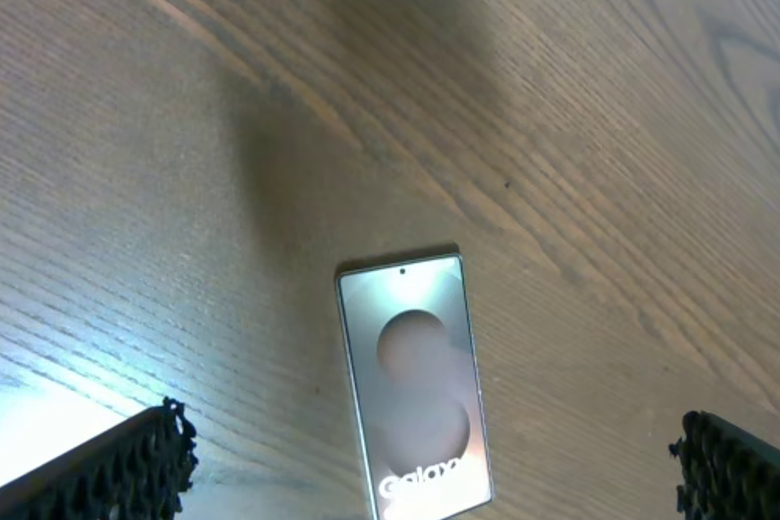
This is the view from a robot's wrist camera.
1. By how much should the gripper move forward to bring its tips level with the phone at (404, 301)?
Counting only the direction the gripper points, the phone at (404, 301) is ahead of the jaw tips by 18.4cm.
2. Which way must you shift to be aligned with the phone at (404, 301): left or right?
In the photo, the phone at (404, 301) is found to the left of the gripper.
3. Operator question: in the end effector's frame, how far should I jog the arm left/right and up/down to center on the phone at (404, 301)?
To line the gripper up with the phone at (404, 301) in its own frame, it should move 2.3cm to the left and 7.9cm down.
